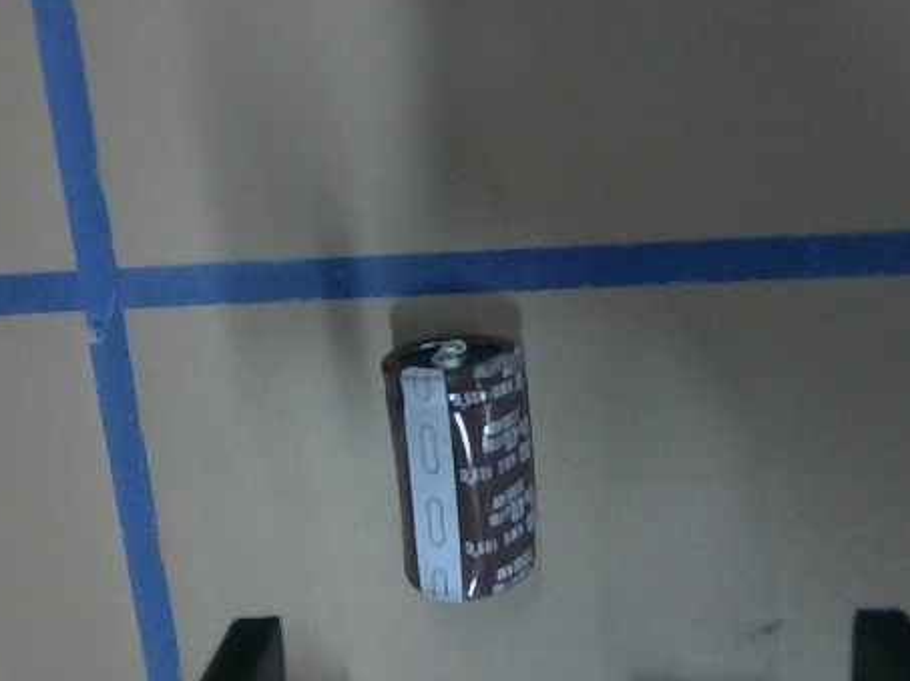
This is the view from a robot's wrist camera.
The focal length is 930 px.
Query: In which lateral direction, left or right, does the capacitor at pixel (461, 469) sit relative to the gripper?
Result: It's left for the capacitor at pixel (461, 469).
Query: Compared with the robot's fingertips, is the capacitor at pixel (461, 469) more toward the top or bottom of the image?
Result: The capacitor at pixel (461, 469) is nearer the top of the image than the robot's fingertips.
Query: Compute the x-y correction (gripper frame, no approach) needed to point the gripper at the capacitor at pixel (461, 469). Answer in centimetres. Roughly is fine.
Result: You'd move 2 centimetres to the left and 2 centimetres up.
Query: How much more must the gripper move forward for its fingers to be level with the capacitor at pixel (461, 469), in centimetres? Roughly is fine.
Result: 3 centimetres along the approach axis.
